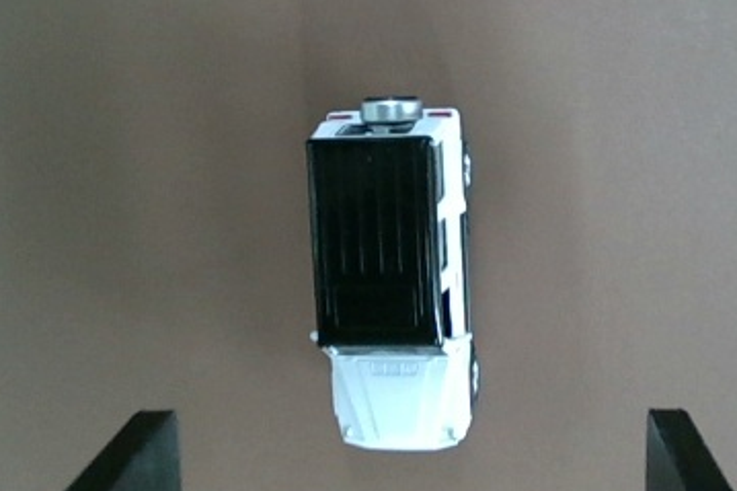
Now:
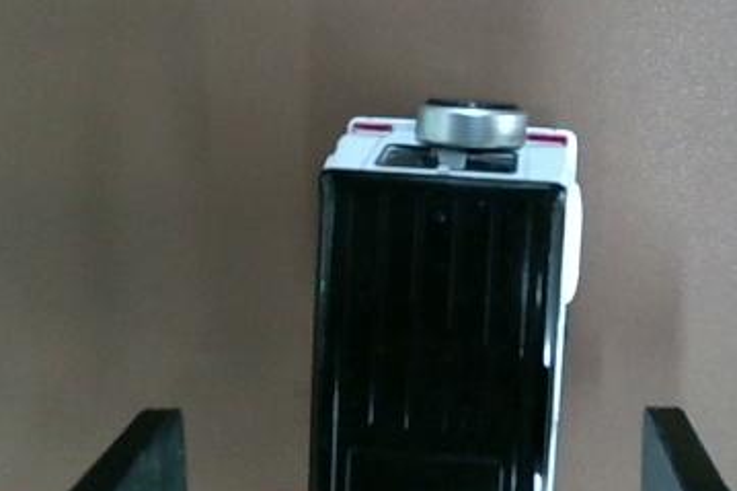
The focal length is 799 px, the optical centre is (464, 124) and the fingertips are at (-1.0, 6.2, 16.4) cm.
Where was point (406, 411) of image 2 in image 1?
[361, 264]
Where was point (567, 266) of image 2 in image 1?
[448, 181]
